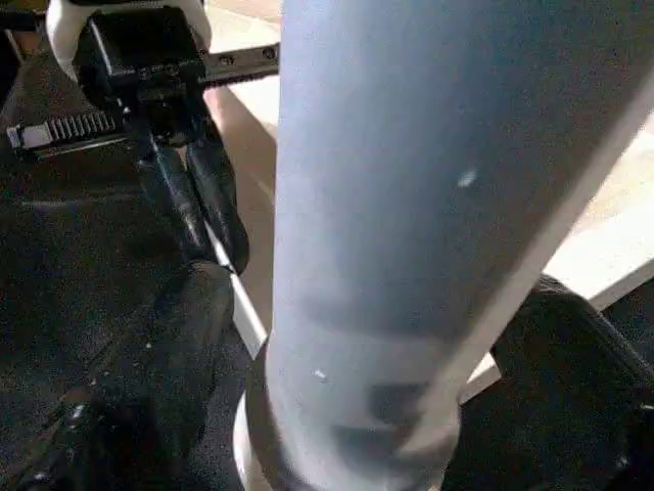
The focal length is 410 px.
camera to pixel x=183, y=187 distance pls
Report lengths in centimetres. 13.9 centimetres.
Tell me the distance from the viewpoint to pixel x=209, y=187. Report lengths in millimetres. 141 millimetres.
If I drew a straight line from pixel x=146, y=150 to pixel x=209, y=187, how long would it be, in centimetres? 2.6 centimetres.
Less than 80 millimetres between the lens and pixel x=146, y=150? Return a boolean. False
